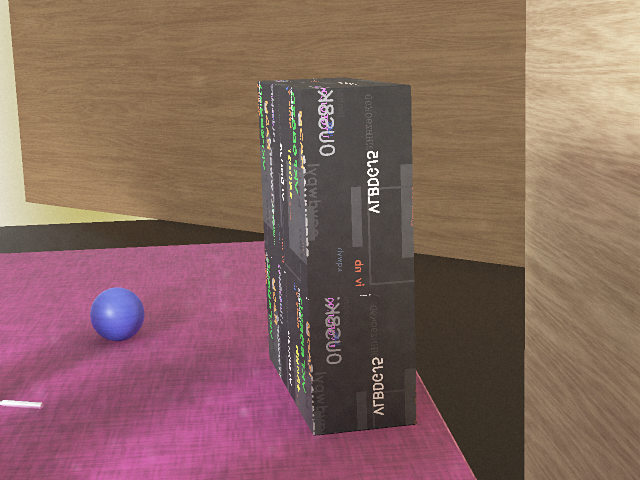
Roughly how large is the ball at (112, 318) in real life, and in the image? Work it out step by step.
Real size ≈ 3.9 cm
Edges: (98, 333), (136, 295)
Size in the image = √((136 - 98)² + (333 - 295)²) = 54 px
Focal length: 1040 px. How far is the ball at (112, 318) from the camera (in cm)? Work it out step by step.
Distance = focal length × real size / size in the image = 1040 × 3.9 / 54 = 75.1 cm
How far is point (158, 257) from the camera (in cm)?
108.3
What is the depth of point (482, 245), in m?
3.85
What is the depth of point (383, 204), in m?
0.56
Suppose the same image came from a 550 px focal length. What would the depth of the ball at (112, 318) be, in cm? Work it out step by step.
Distance = focal length × real size / size in the image = 550 × 3.9 / 54 = 39.7 cm
